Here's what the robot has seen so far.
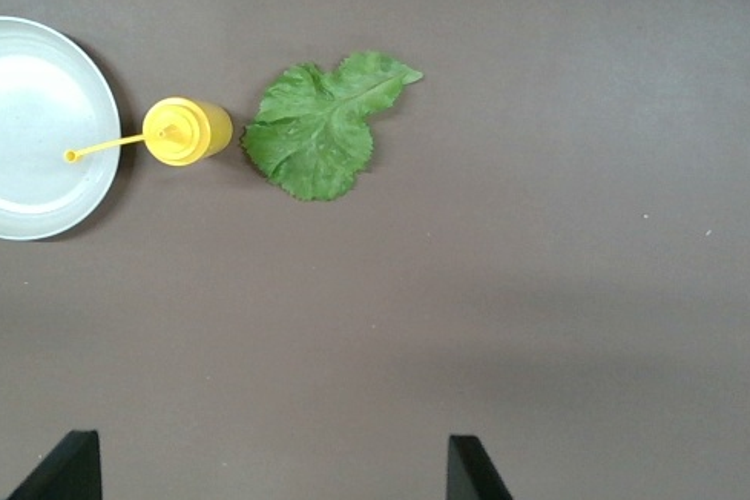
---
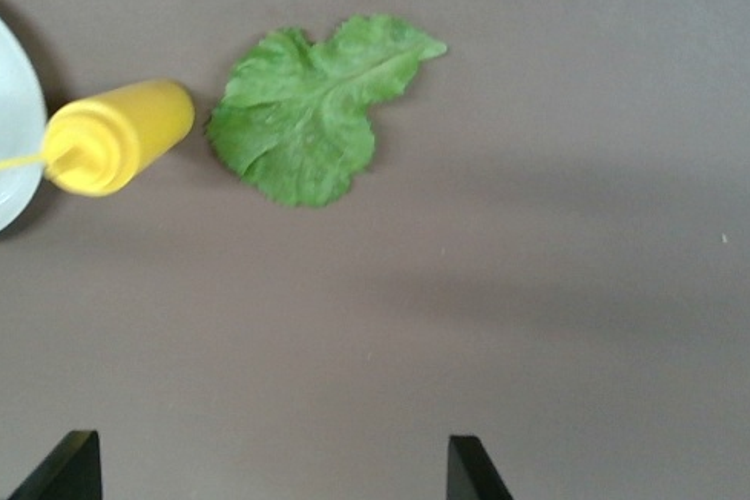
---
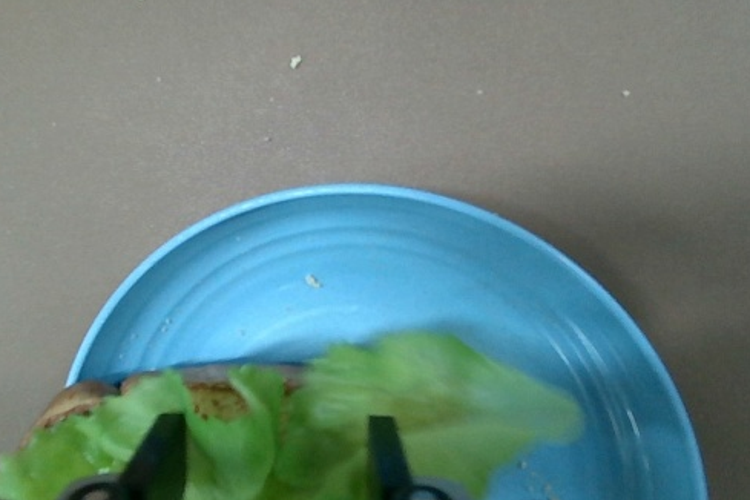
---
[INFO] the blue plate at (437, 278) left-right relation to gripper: Right.
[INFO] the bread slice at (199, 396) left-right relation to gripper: Left.
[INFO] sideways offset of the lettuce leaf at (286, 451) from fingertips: 0.1 inches to the right.
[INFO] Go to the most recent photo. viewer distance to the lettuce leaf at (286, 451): 6.1 inches.
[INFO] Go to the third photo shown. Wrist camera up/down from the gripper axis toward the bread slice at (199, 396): Up.
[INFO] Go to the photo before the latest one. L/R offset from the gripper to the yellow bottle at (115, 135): 3.4 inches to the left.
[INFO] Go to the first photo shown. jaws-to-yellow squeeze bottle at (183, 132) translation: 3.1 inches to the left; 3.9 inches up; 10.1 inches forward.
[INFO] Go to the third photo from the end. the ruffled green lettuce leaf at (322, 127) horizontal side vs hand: Right.
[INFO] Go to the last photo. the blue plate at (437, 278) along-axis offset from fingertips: 1.1 inches.
